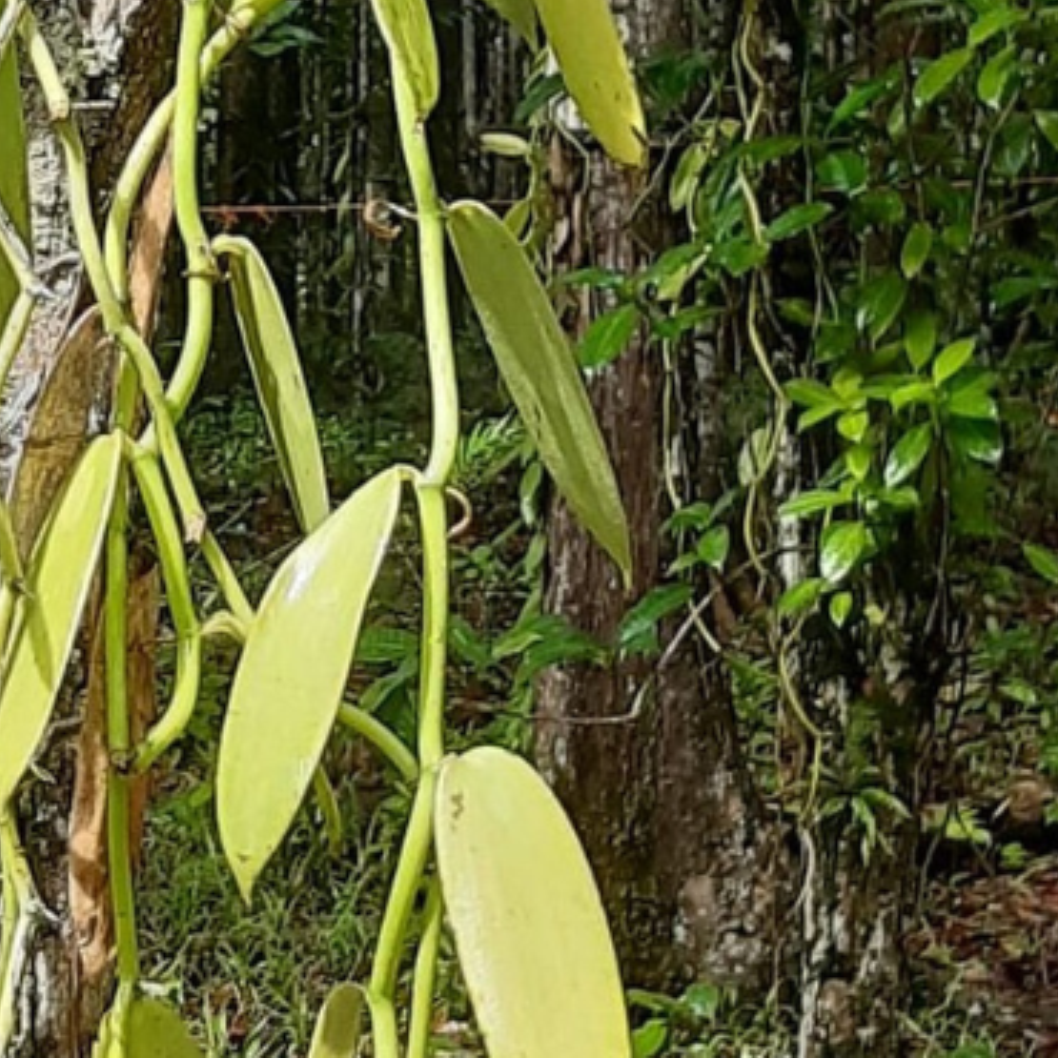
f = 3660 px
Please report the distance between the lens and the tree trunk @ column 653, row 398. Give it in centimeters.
Depth: 483.1 centimeters.
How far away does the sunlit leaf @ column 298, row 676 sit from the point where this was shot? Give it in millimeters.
The camera is 1455 millimeters from the sunlit leaf @ column 298, row 676.
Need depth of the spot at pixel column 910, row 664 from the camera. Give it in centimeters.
About 367.0 centimeters.
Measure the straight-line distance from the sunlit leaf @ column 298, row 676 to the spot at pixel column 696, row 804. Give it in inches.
About 141.9 inches, straight-line.
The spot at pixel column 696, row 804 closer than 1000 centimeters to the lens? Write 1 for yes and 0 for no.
1
